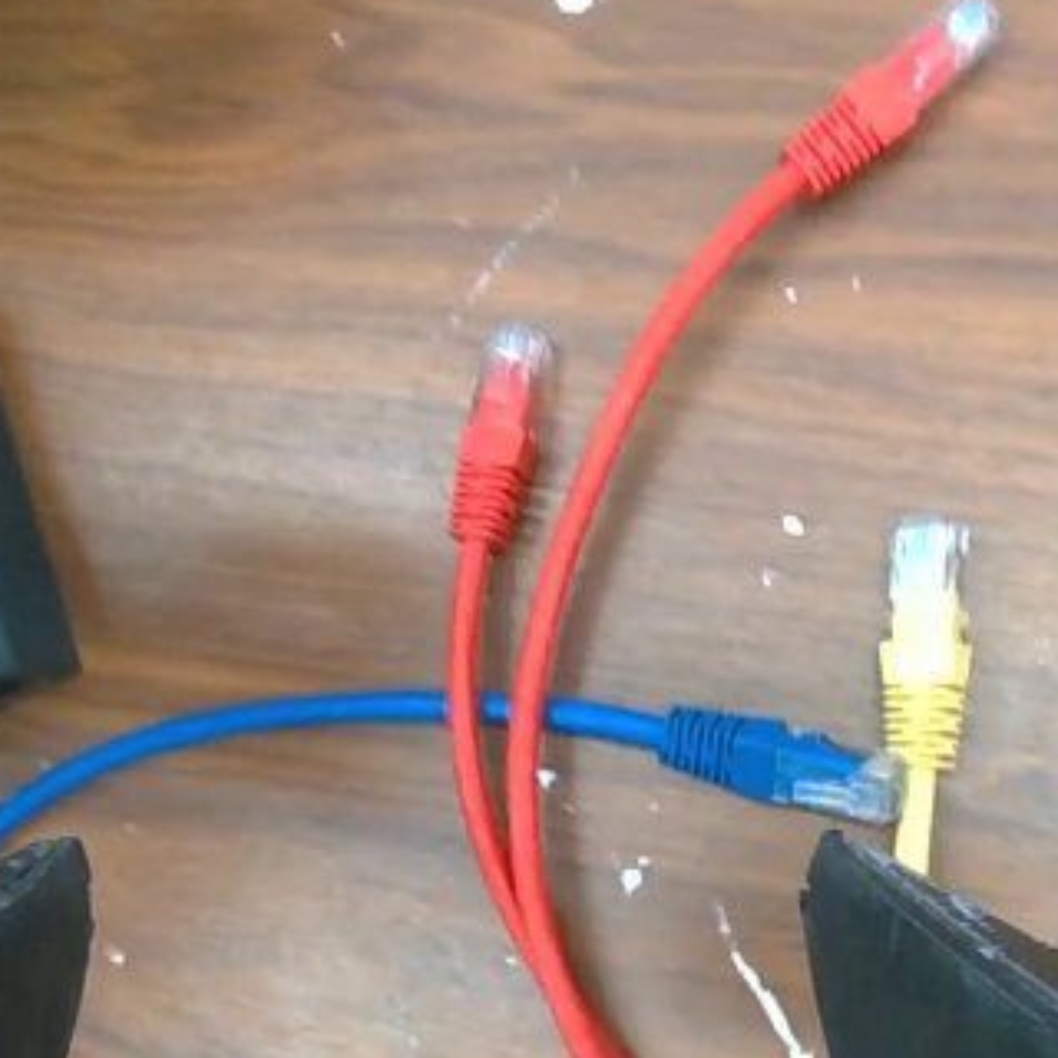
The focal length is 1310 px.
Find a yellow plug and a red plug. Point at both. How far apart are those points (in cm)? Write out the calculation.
Yellow plug: at (930, 626), depth ≈ 22.3 cm
Red plug: at (884, 97), depth ≈ 23.1 cm
Difference in the image plane ≈ 9.5 cm
Depth difference = 23.1 − 22.3 = 0.8 cm
Distance = √(difference in the image plane² + depth difference²) = √(9.5² + 0.8²) = 9.5 cm
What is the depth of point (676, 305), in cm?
23.9
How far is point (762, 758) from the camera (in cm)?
23.1
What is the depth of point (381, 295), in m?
0.276
